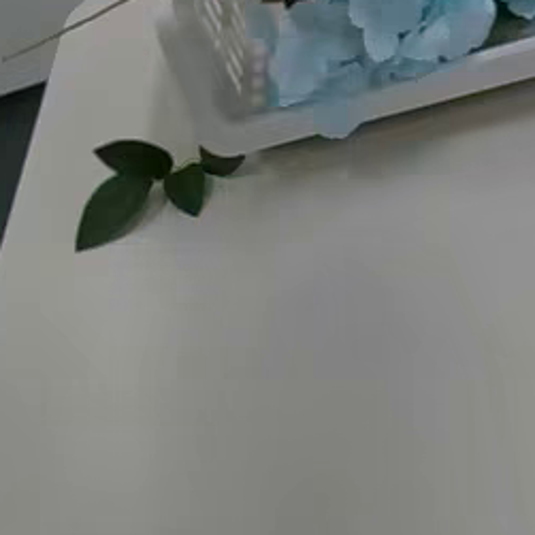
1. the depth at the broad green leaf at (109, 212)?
617 millimetres
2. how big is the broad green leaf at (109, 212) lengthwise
70 millimetres
